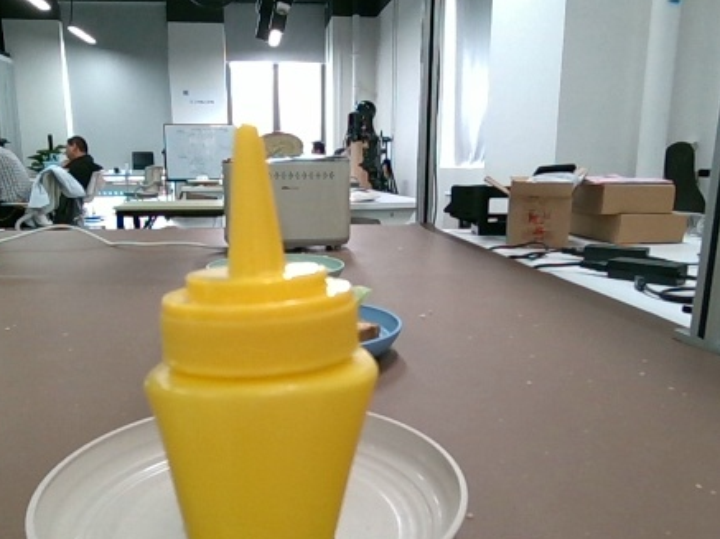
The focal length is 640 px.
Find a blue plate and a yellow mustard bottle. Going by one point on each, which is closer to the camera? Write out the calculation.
Blue plate: pixel (389, 320), depth: about 61.5 cm
Yellow mustard bottle: pixel (261, 389), depth: about 10.3 cm
Compare the depths: 10.3 < 61.5
Closer to the camera: yellow mustard bottle
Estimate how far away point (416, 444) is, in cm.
34.4
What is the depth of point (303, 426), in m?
0.104
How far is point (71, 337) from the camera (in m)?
0.644
